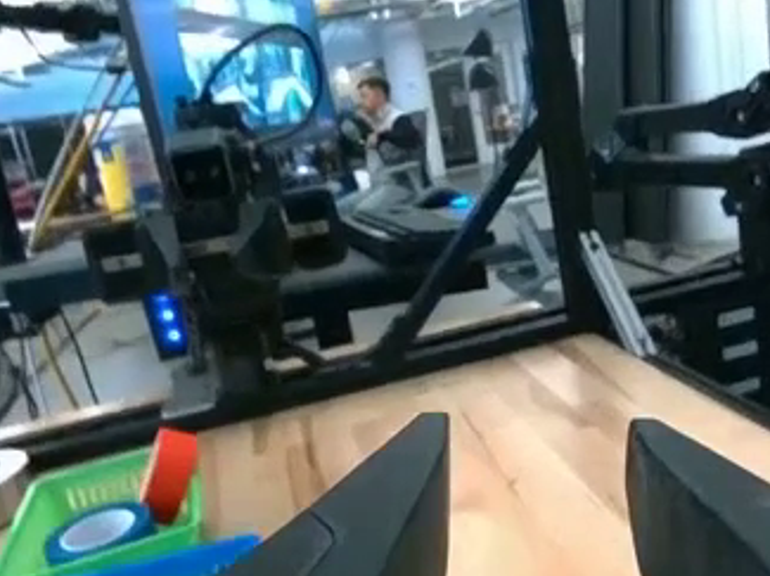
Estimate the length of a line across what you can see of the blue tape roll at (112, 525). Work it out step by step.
Actual size ~ 6.3 cm
Opposite edges: (45, 547), (148, 513)
Size in the image = sqrt((148 - 45)**2 + (547 - 513)**2) = 108 px
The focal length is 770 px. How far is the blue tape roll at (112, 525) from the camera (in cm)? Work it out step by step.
Depth = focal length * actual size / size in the image = 770 * 6.3 / 108 = 44.9 cm
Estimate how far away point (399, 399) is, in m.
0.66
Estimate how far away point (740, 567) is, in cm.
7.1
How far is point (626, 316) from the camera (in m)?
0.67
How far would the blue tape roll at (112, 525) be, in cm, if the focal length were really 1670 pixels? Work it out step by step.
Depth = focal length * actual size / size in the image = 1670 * 6.3 / 108 = 97.4 cm
